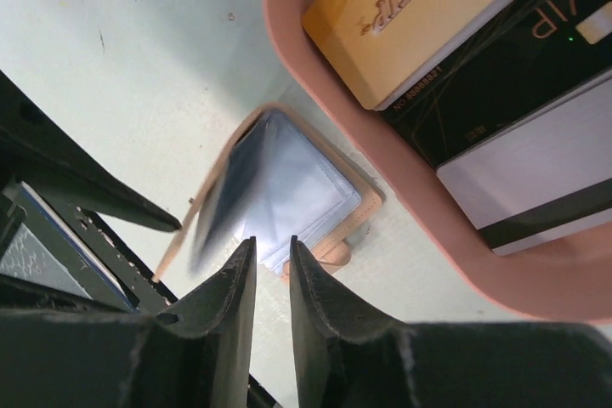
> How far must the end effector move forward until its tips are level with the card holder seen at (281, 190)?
2.8 inches.
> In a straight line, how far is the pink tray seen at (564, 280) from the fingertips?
4.9 inches.
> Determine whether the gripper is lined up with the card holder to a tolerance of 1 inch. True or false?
False.
